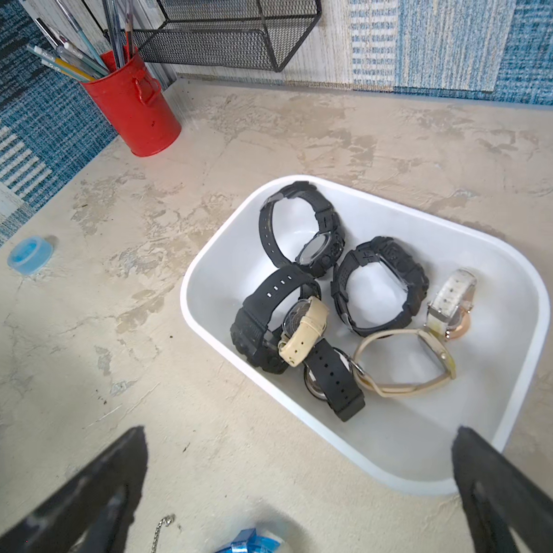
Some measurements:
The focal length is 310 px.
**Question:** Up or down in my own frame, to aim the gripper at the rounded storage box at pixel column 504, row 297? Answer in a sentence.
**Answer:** Move down.

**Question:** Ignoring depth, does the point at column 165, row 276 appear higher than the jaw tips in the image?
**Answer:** Yes.

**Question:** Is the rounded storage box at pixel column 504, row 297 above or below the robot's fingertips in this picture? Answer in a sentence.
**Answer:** The rounded storage box at pixel column 504, row 297 appears above the robot's fingertips in the picture.

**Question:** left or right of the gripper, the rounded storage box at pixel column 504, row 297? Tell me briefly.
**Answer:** Looks like right.

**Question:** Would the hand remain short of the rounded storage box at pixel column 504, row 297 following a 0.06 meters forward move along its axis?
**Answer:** Yes

